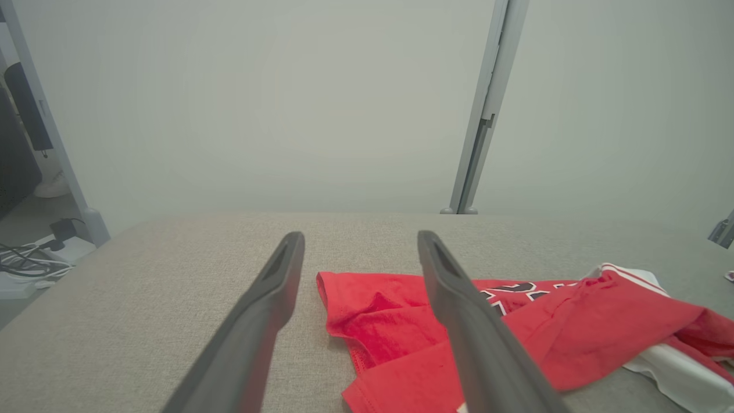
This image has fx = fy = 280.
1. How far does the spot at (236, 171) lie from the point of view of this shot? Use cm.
71.0
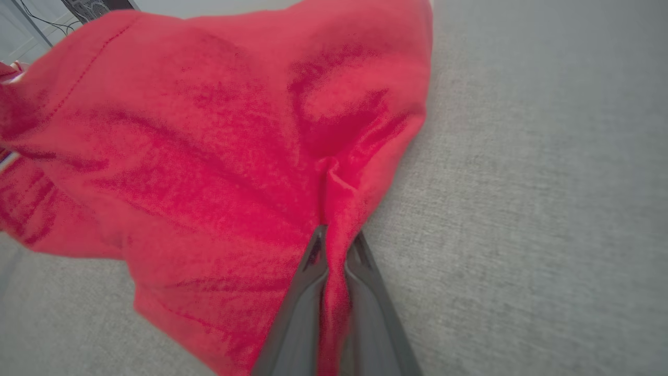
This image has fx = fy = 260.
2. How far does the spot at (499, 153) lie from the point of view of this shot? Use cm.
10.6
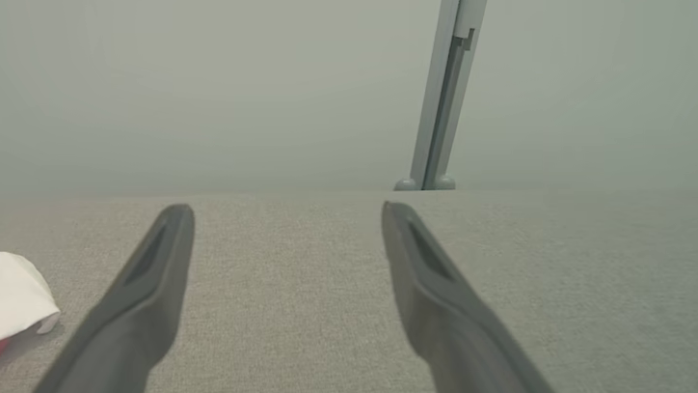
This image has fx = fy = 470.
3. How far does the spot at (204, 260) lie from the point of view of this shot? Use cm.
38.6
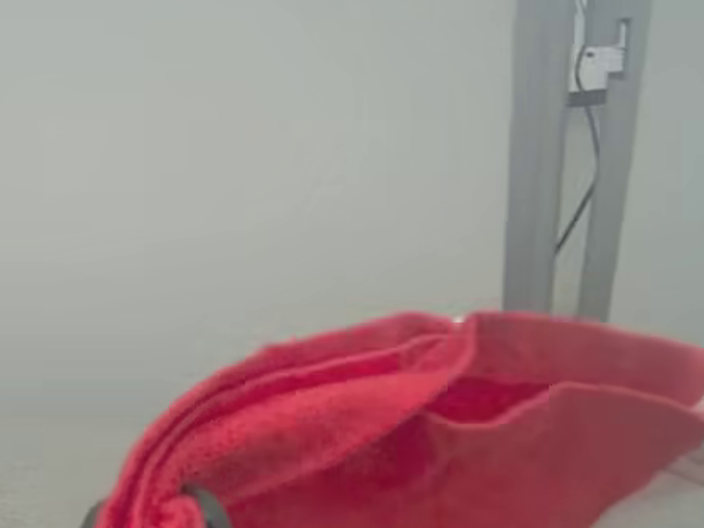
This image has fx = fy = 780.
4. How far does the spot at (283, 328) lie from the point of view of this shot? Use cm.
64.9
